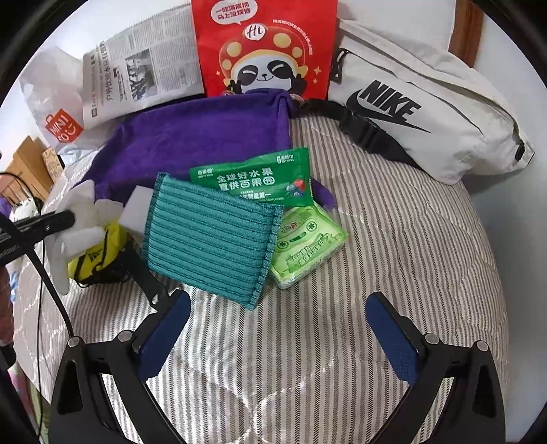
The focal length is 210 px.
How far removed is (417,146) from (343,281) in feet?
0.76

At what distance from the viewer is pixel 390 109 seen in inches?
9.36

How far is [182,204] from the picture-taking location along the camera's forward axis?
0.522ft

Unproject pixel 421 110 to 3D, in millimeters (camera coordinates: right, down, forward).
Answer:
(196, -168, 203)

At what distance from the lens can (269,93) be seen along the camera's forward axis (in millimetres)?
302

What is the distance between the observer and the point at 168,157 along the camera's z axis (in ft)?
0.90

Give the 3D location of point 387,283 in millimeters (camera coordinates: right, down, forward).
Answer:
(107, 51, 182)

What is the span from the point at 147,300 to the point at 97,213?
10.7 cm

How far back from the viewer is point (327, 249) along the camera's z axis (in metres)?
0.17

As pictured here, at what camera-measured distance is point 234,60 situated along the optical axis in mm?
261

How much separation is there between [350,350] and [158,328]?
0.15 m

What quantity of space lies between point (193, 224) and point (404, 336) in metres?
0.16

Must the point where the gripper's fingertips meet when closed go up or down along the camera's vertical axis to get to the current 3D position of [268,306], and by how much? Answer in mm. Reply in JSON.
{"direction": "down", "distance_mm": 28}

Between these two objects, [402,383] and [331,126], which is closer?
[402,383]

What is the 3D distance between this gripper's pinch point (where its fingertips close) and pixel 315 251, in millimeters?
58

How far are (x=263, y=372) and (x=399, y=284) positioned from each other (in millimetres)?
152

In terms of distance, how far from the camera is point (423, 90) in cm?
19.0

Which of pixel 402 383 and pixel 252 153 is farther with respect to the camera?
pixel 252 153

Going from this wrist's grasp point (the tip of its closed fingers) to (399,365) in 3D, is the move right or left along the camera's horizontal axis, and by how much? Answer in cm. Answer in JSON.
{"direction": "right", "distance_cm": 5.1}

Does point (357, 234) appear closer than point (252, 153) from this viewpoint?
Yes

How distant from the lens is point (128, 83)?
0.25 meters

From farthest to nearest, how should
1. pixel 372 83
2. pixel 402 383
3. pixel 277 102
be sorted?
pixel 277 102, pixel 372 83, pixel 402 383

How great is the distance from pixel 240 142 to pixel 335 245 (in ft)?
0.67

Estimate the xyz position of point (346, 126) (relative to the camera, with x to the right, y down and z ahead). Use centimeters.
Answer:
(10.8, -16.6, 28.9)

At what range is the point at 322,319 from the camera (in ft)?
0.56

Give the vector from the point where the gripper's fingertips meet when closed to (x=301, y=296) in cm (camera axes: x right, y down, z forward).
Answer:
(1.9, 2.0, 5.0)

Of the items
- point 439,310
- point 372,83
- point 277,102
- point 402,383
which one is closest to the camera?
point 402,383
